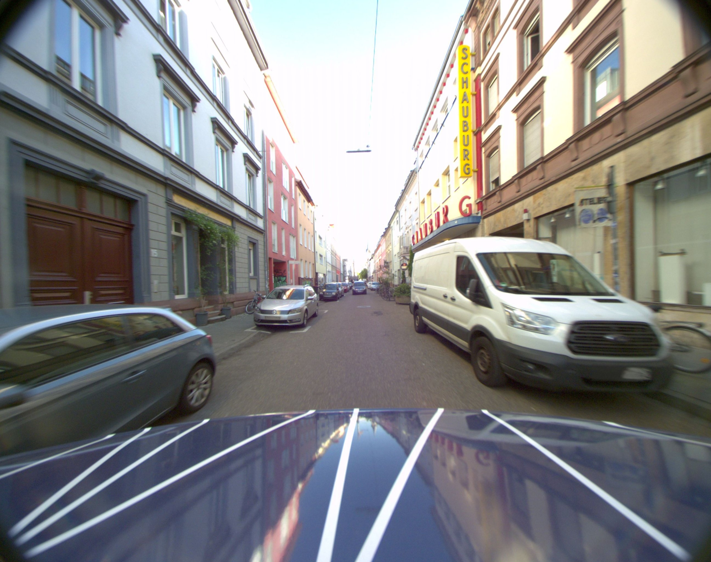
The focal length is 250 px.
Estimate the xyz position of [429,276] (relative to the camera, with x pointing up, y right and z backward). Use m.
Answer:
(0.19, 1.80, -6.14)

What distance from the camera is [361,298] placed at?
23.6m

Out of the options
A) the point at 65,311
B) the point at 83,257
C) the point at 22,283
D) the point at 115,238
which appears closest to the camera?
the point at 22,283

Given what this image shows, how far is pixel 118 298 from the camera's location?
20.5 feet

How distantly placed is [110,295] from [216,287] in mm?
4019

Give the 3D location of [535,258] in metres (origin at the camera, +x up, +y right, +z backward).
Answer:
(0.42, 2.98, -4.16)

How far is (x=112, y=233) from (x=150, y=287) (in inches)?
60.9

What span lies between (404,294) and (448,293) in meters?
11.6

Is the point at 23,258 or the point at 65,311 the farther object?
the point at 65,311

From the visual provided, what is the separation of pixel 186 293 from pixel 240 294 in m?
3.39

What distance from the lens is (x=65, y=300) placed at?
5140 mm

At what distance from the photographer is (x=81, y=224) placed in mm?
5391

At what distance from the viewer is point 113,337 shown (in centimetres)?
231

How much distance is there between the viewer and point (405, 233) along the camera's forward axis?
3242cm

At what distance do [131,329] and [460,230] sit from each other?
1354 cm

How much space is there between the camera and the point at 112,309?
20.2ft

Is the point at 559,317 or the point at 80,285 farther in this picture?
the point at 80,285

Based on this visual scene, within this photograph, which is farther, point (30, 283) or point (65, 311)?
point (65, 311)

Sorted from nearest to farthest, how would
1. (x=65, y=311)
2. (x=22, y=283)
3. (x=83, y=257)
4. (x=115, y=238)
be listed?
(x=22, y=283), (x=65, y=311), (x=83, y=257), (x=115, y=238)

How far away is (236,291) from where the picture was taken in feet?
38.3

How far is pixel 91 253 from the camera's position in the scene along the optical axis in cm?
568

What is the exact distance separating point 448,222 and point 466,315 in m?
10.7

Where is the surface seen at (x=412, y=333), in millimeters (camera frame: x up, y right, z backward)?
(-1570, 1766, -7855)
